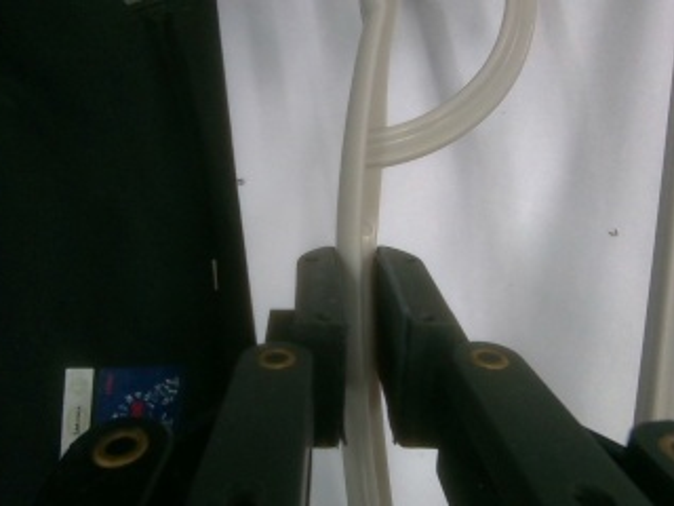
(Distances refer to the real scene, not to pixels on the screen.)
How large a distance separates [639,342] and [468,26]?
0.460 feet

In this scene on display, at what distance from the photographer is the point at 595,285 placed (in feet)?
0.548

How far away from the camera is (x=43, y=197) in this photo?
9.26 inches

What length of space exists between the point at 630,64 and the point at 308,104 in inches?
5.05

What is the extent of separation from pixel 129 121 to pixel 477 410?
0.263 metres

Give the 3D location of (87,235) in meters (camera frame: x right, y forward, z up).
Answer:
(-0.133, 0.237, 0.010)

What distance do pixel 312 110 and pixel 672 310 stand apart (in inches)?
6.02

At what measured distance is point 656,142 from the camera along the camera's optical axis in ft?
0.573

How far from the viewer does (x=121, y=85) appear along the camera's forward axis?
268mm

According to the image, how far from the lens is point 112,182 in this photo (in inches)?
9.77

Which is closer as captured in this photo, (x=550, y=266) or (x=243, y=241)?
(x=550, y=266)

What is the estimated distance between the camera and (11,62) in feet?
0.858

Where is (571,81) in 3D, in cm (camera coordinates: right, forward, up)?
(9.2, 18.5, 6.8)

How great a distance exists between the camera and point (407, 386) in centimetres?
7.7

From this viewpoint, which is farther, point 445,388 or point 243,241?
point 243,241

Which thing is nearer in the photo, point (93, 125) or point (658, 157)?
point (658, 157)

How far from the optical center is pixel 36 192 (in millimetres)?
235

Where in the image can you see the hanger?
(363, 159)
